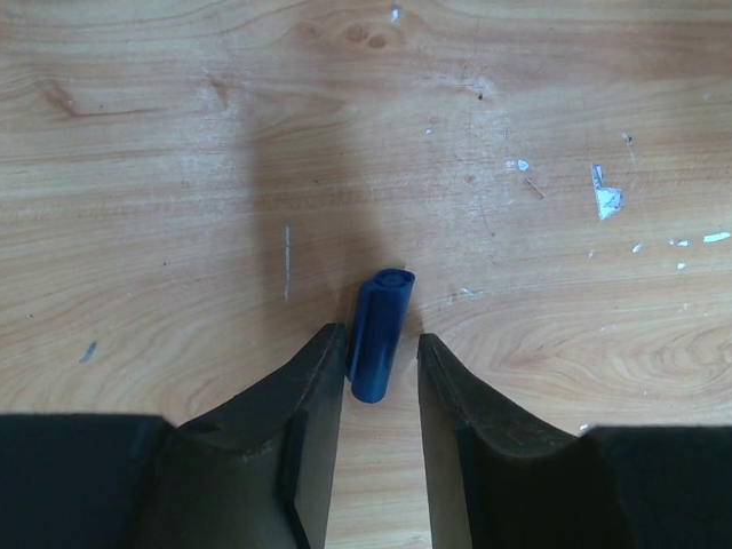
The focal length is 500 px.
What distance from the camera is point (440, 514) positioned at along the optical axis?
0.09m

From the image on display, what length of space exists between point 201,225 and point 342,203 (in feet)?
0.12

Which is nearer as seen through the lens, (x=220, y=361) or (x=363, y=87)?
(x=363, y=87)

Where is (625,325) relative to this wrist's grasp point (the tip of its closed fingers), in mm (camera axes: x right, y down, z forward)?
(81, -3, 10)

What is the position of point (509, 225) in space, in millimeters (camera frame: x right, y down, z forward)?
(41, -14, 141)

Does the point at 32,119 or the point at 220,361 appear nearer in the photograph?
the point at 32,119

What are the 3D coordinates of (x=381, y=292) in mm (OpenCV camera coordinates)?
(4, 5, 136)

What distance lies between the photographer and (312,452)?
9.5 cm

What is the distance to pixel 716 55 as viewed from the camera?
12.6 centimetres

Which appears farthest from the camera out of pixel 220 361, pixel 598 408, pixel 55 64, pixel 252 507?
pixel 598 408

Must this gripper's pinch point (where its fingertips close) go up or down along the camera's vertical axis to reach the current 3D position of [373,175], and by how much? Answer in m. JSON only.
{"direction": "up", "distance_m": 0.046}

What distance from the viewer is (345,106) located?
0.406 feet

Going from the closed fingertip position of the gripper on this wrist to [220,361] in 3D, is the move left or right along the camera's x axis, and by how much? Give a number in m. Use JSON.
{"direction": "left", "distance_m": 0.048}

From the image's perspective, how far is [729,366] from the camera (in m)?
0.17

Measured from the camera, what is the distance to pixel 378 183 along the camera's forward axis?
13.3 cm

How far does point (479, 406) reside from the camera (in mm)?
87

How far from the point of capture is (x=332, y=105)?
0.406 feet

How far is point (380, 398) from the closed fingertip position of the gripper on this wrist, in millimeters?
19

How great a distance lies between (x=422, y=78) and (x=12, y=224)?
0.365 ft

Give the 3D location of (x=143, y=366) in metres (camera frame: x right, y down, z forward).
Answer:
(-0.067, 0.028, 0.149)

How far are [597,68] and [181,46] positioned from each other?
10.3 centimetres

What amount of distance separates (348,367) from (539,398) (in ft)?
0.23

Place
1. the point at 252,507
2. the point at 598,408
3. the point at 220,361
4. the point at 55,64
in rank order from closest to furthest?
the point at 252,507, the point at 55,64, the point at 220,361, the point at 598,408

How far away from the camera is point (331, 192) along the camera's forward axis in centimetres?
13.3

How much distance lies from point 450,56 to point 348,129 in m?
0.03
